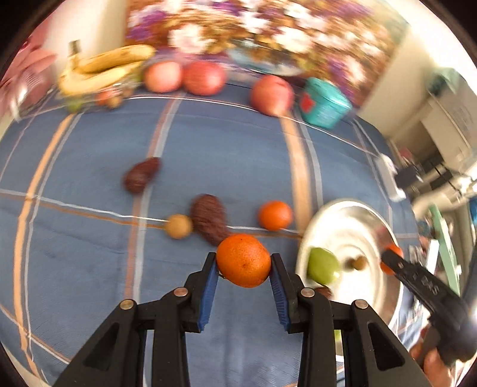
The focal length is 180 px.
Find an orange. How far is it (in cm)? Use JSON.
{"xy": [243, 260], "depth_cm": 9.7}
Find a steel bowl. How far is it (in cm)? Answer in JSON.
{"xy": [352, 220], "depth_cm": 24.9}
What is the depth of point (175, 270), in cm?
17.4
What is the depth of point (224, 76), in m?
0.27
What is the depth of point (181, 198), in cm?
20.6
